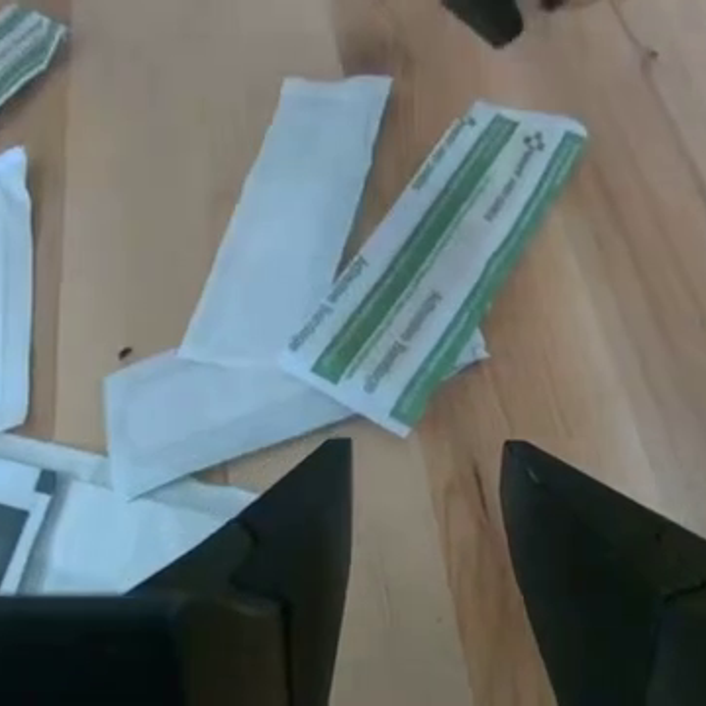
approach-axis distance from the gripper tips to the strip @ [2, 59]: 5.2 inches
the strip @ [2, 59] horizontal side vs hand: left
